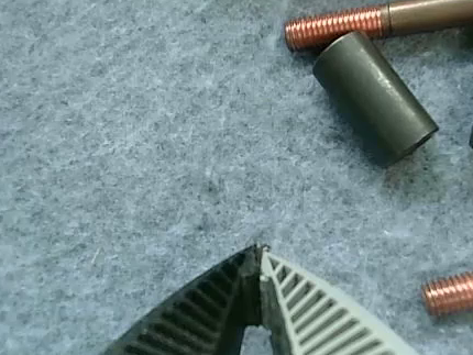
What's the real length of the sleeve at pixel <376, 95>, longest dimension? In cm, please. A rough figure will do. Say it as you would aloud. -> Four centimetres.
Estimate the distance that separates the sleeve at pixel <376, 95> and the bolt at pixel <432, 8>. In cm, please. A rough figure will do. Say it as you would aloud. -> Three centimetres.
